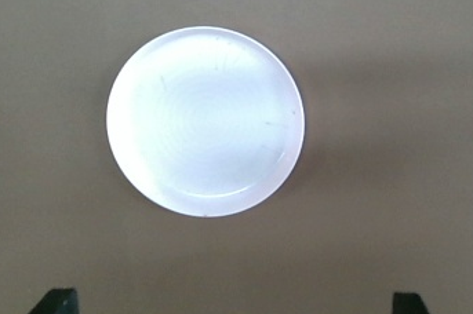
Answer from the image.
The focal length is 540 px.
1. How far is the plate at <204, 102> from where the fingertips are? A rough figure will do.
The plate at <204, 102> sits 14 in from the gripper's fingertips.
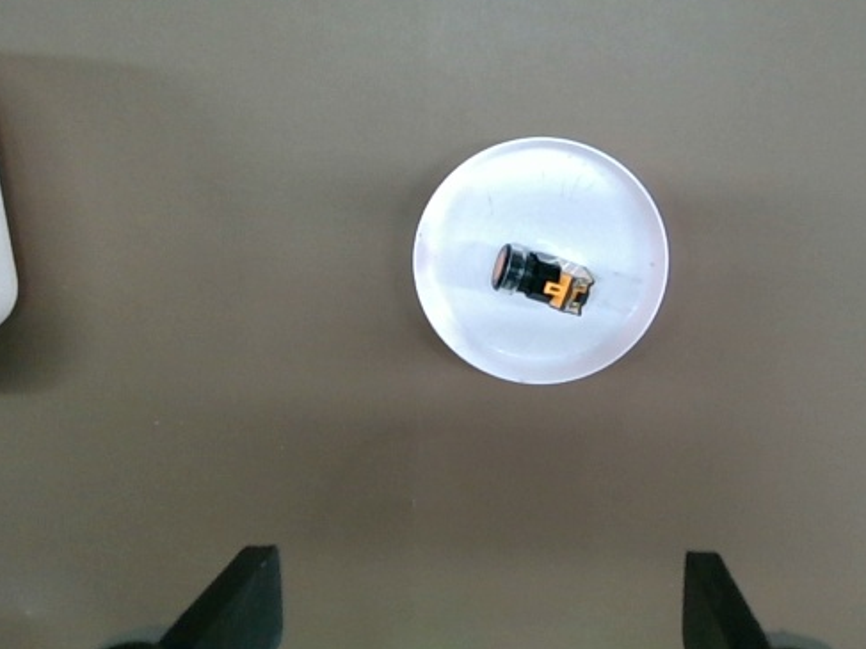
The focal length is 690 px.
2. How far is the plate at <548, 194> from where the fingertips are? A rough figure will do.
The plate at <548, 194> sits 15 in from the gripper's fingertips.
